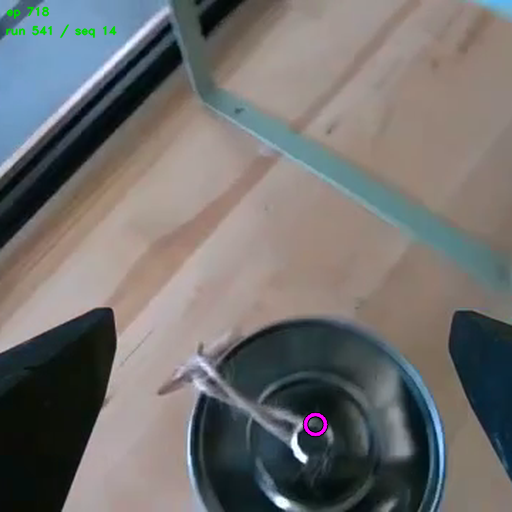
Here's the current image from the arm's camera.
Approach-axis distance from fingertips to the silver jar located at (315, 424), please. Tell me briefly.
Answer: It's 0.016m.
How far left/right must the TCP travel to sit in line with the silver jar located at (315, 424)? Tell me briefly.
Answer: Close to 0.011m right.
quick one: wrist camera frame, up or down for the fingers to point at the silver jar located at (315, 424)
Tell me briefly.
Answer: Down, in the image.
